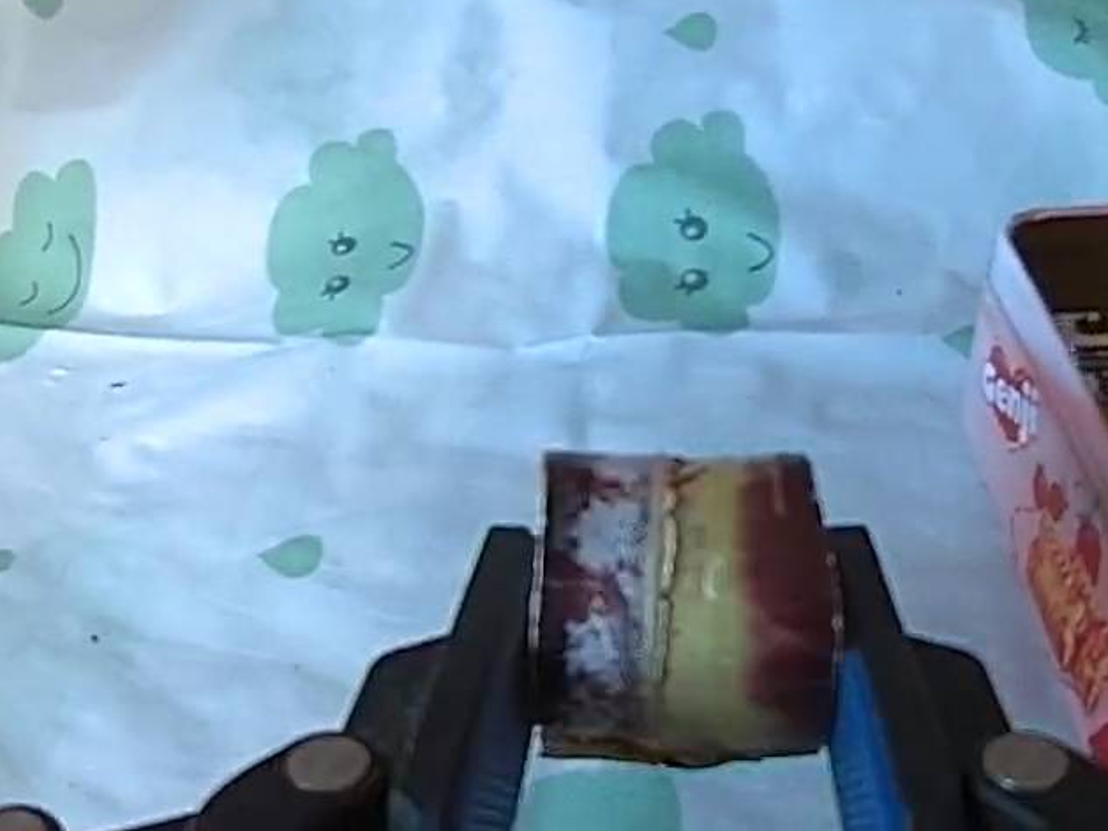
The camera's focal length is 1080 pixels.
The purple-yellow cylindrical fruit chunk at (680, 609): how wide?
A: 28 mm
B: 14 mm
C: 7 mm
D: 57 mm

A

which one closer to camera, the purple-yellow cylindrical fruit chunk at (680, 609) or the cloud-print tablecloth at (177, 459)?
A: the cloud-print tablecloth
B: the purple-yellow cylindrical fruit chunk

B

